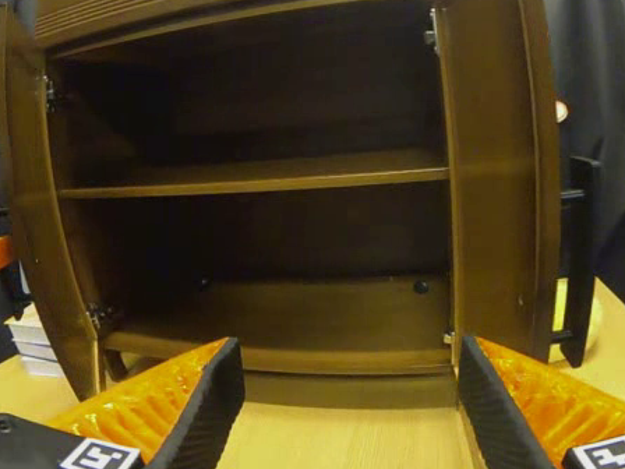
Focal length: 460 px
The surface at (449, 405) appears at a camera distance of 24 inches.
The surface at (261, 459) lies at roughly 21 inches from the camera.
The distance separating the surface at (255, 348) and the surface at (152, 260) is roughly 13 inches.
